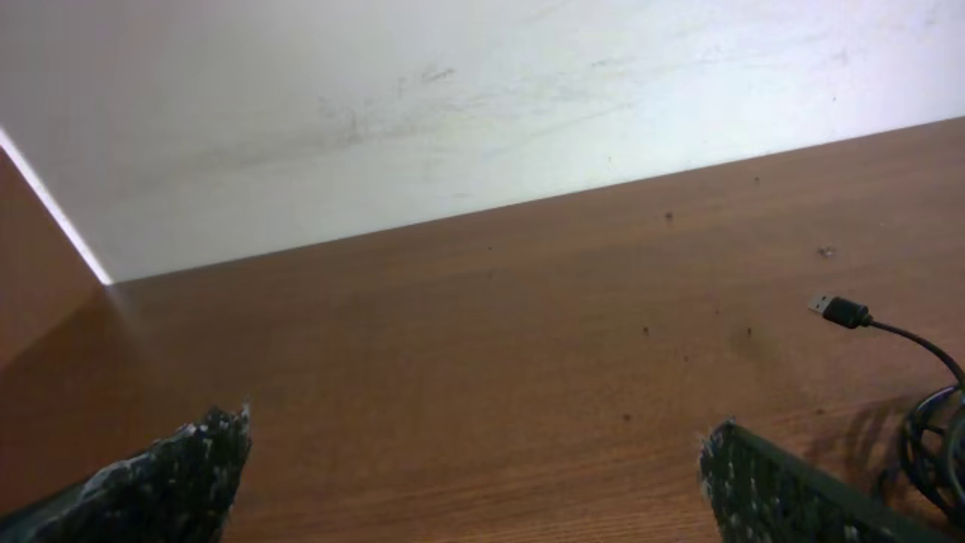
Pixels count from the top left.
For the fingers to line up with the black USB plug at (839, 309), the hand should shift 20.5 cm to the right.
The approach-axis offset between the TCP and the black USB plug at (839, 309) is 17.1 cm.
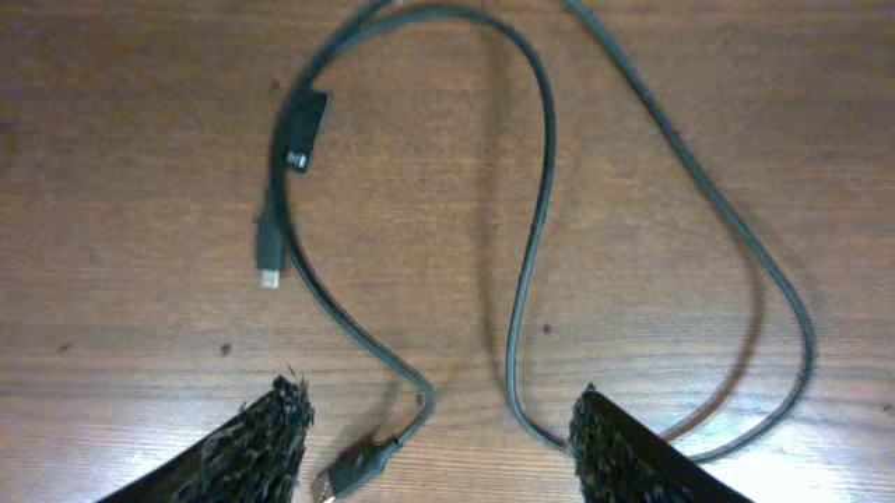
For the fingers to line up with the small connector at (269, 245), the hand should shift 7.6 cm to the left.
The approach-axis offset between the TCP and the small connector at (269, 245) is 10.4 cm.
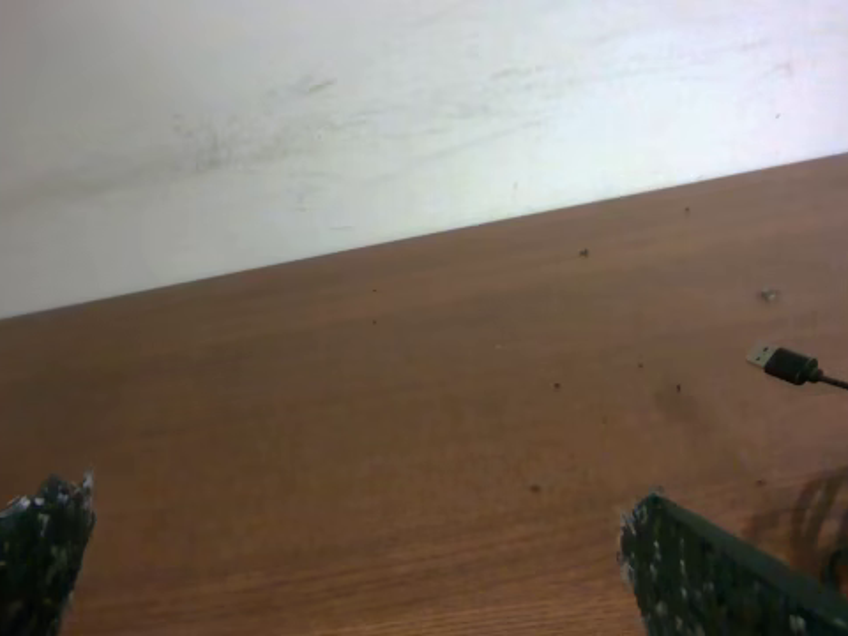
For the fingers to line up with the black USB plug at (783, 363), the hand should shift 20.6 cm to the right.
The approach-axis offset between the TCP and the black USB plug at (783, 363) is 17.2 cm.
